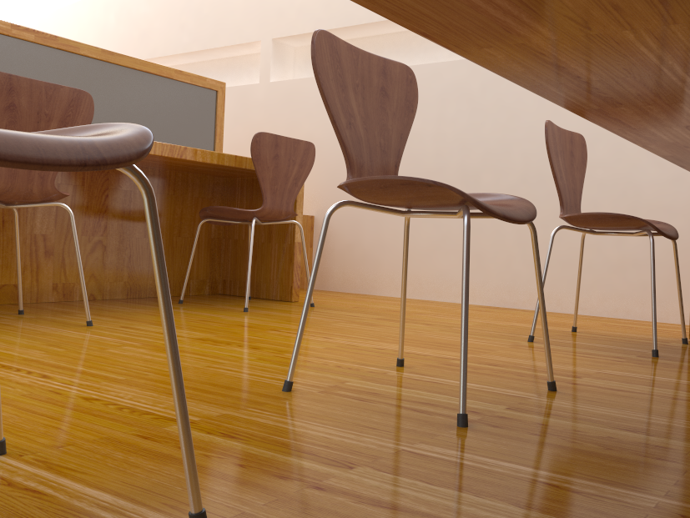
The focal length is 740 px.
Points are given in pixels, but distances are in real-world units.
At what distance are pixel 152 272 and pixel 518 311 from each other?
5.35 ft

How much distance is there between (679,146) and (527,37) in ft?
3.57

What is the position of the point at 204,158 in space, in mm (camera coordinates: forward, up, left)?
(2807, 385, 535)

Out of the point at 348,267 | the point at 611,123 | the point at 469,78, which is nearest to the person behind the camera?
the point at 611,123

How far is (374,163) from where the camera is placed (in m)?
1.52

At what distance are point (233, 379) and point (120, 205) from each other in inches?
70.4

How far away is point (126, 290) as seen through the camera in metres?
3.09

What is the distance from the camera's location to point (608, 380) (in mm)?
1656

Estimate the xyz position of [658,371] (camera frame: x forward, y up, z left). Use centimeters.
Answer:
(182, -27, -76)

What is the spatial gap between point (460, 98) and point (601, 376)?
7.29ft

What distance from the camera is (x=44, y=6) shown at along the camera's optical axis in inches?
234

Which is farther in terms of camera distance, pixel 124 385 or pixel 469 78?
pixel 469 78

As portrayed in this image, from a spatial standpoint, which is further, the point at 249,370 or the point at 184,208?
the point at 184,208

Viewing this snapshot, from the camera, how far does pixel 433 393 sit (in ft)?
4.69

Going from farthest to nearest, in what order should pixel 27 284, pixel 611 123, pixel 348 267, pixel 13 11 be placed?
1. pixel 13 11
2. pixel 348 267
3. pixel 27 284
4. pixel 611 123

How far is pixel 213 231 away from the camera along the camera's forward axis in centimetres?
349

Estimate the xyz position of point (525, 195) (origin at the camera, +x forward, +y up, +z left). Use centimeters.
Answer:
(346, 30, -84)

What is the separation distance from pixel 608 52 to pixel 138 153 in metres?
0.67

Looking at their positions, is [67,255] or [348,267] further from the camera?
[348,267]

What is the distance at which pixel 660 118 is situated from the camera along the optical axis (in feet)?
4.85

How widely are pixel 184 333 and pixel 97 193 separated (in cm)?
110

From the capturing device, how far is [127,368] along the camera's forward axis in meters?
1.54

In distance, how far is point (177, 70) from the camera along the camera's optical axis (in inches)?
130
